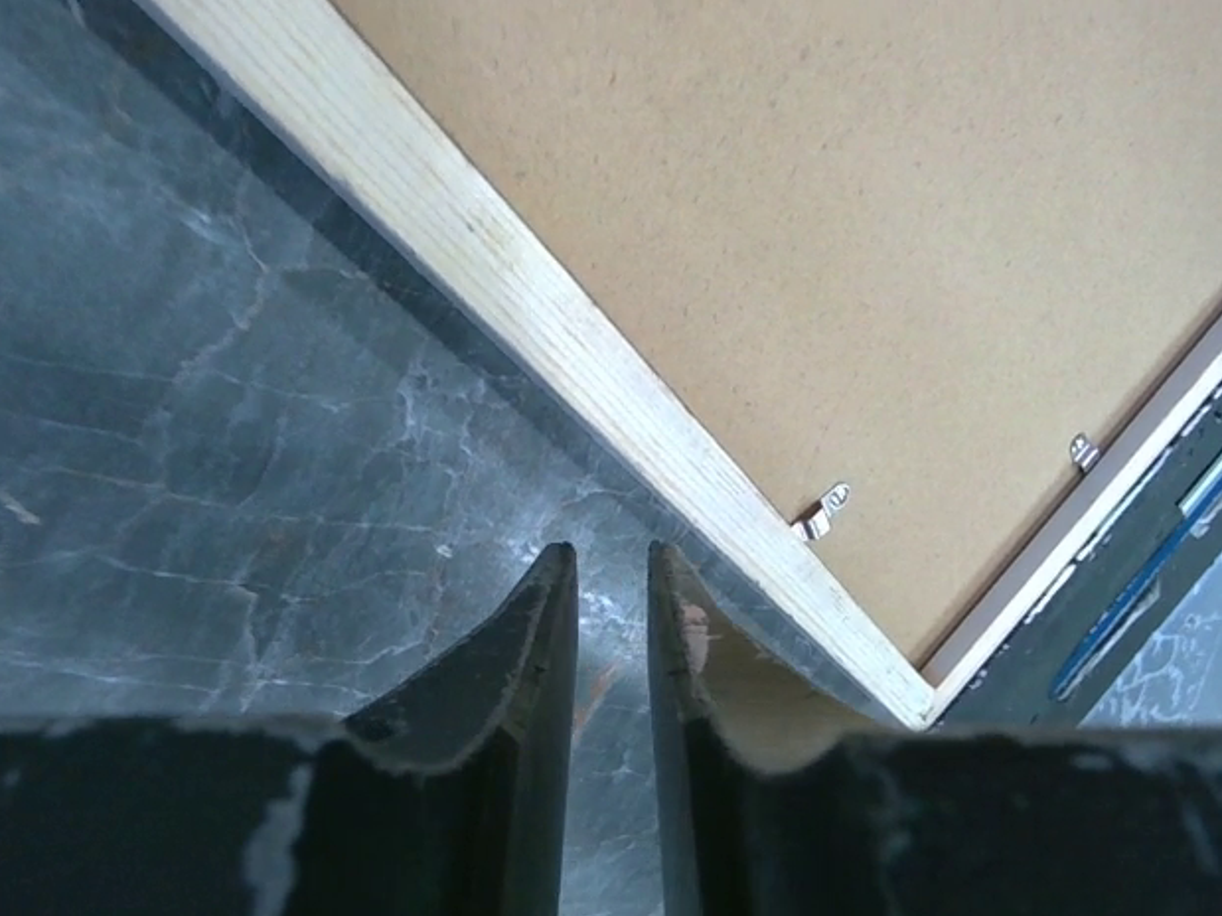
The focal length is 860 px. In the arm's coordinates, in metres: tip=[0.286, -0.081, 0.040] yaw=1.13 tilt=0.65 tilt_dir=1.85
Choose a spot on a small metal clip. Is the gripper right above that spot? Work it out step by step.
Small metal clip: at (812, 524)
Spot straight below the gripper: (528, 479)
Gap right in the picture ≈ 0.073 m
Gap up in the picture ≈ -0.030 m
Picture right, in the arm's axes = (cos(yaw), sin(yaw)) = (cos(1.13), sin(1.13)) = (0.427, 0.904)
Picture up, in the arm's axes = (-sin(yaw), cos(yaw)) = (-0.904, 0.427)
Move = gap right × picture right + gap up × picture up = 0.073 × (0.427, 0.904) + (-0.030) × (-0.904, 0.427) = (0.058, 0.053) m
Goal = tip + move = (0.286, -0.081) + (0.058, 0.053) = (0.344, -0.028) m
Distance to move = √(0.058² + 0.053²) = 0.079 m
Lined up (within 0.02 m)? 0.079 ≥ 0.02, so no
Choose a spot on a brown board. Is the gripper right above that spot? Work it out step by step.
Brown board: at (911, 198)
Spot straight below the gripper: (528, 479)
Gap right in the picture ≈ 0.091 m
Gap up in the picture ≈ 0.049 m
Picture right, in the arm's axes = (cos(yaw), sin(yaw)) = (cos(1.13), sin(1.13)) = (0.427, 0.904)
Picture up, in the arm's axes = (-sin(yaw), cos(yaw)) = (-0.904, 0.427)
Move = gap right × picture right + gap up × picture up = 0.091 × (0.427, 0.904) + 0.049 × (-0.904, 0.427) = (-0.005, 0.103) m
Goal = tip + move = (0.286, -0.081) + (-0.005, 0.103) = (0.281, 0.022) m
Distance to move = √((-0.005)² + 0.103²) = 0.103 m
Lined up (within 0.02 m)? 0.103 ≥ 0.02, so no
